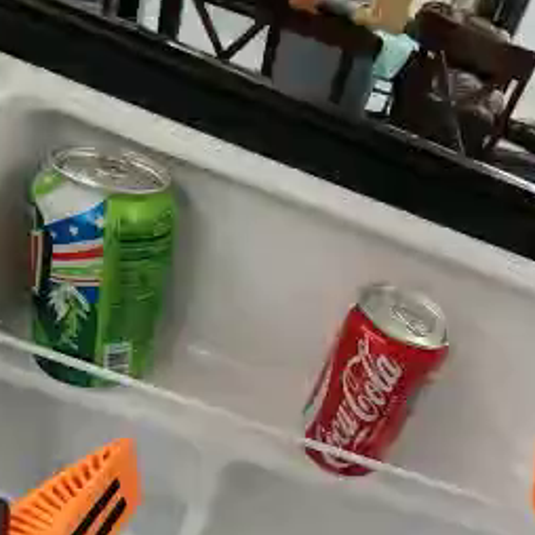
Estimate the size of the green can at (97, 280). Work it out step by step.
Actual span ≈ 10.5 cm
Opposite edges: (93, 360), (106, 150)
Span in pixels = √((106 - 93)² + (360 - 150)²) = 210 px
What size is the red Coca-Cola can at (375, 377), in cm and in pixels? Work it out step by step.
Actual span ≈ 9.4 cm
Opposite edges: (342, 450), (415, 293)
Span in pixels = √((415 - 342)² + (450 - 293)²) = 173 px
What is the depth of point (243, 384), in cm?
32.2
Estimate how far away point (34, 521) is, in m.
0.102
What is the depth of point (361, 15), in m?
2.023
